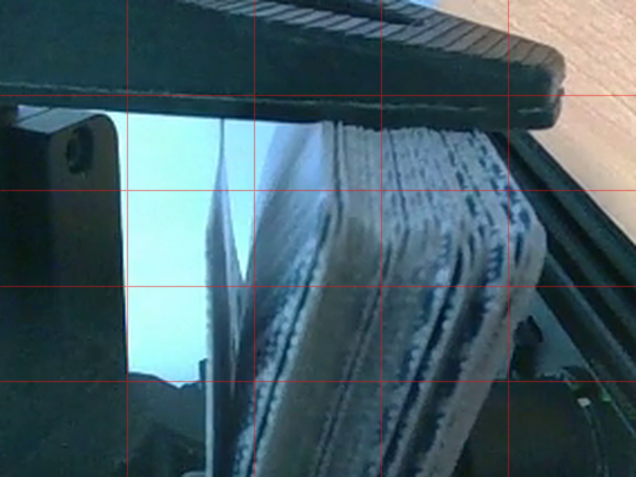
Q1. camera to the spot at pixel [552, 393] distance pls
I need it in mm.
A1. 335

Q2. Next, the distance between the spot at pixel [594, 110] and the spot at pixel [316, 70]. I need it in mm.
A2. 283

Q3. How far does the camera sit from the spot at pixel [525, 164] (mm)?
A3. 409

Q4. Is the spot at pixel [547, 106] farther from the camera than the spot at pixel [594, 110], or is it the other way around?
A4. spot at pixel [594, 110]

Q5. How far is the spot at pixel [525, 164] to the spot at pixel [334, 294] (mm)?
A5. 361

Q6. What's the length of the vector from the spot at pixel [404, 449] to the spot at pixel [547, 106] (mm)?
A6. 41

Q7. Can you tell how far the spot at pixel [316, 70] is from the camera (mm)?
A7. 84

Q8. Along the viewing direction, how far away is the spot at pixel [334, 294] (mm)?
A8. 62

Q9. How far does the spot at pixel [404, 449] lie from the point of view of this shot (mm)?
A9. 67

